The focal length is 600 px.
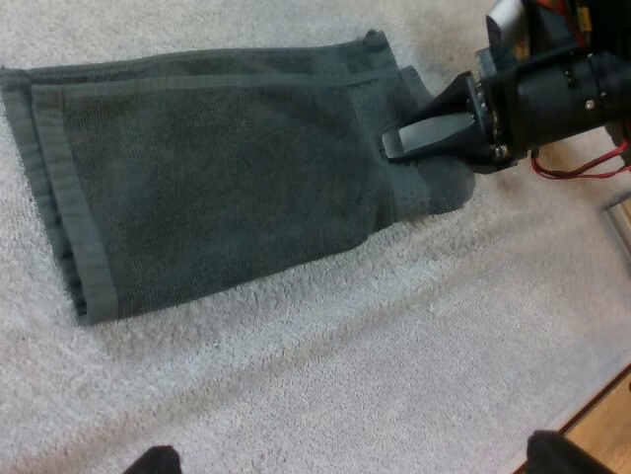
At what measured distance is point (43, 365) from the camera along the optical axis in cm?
28.2

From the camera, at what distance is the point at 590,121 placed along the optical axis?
0.35m

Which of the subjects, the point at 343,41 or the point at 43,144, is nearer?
the point at 43,144

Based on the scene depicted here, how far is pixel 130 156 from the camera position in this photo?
1.074 ft

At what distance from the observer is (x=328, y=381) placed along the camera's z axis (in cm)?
35.5

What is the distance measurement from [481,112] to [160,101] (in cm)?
18.8

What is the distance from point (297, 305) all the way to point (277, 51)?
0.17 m

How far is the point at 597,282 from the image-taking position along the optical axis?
51.3 cm

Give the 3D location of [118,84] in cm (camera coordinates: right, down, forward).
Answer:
(-11.6, -9.0, 33.6)

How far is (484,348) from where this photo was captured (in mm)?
425

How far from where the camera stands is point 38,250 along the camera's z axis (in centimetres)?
29.5

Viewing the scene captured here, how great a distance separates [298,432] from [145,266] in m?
0.12

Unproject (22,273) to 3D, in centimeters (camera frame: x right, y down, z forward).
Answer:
(-14.5, 1.3, 28.8)

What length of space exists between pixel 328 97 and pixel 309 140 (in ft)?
0.12

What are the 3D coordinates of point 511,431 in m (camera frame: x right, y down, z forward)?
(0.126, 0.126, 0.415)

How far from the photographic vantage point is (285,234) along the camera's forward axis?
0.36 m

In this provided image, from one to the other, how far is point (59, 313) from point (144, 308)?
0.04 metres

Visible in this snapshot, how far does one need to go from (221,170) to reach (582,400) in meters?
0.32

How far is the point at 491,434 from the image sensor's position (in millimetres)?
405

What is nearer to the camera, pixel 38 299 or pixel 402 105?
pixel 38 299

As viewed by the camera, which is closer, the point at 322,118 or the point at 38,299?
the point at 38,299
